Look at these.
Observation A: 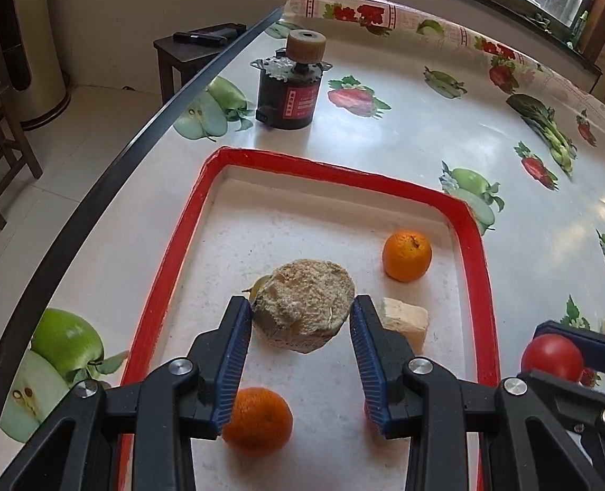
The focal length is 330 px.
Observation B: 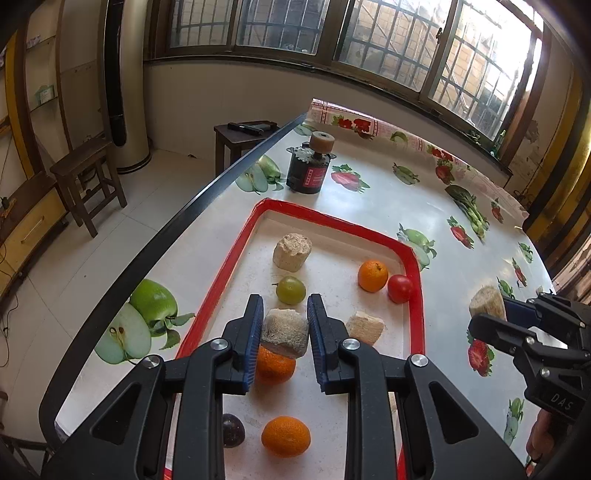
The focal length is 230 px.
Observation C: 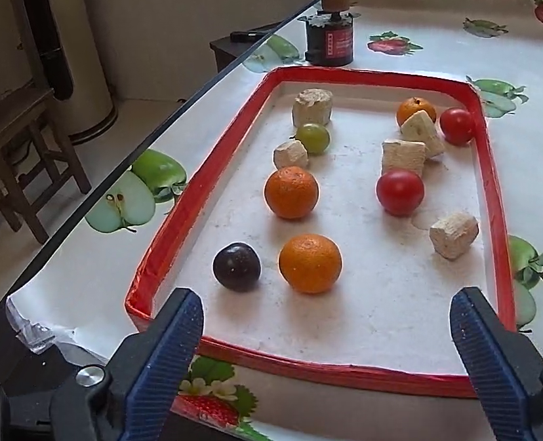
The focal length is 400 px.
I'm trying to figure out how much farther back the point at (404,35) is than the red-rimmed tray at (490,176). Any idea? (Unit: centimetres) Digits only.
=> 26.3
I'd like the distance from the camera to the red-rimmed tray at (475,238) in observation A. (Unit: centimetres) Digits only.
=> 22.1
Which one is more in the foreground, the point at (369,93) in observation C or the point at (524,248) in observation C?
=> point at (524,248) in observation C
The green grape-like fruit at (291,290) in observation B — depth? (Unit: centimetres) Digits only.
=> 20.0
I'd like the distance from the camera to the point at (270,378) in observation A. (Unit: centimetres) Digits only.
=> 17.1
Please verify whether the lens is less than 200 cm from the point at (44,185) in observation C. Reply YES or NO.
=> YES
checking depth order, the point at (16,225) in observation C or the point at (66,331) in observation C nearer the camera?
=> point at (66,331) in observation C
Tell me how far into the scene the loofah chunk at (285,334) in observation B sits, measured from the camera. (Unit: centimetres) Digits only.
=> 10.3
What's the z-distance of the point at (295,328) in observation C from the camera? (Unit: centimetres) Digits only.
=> 21.8
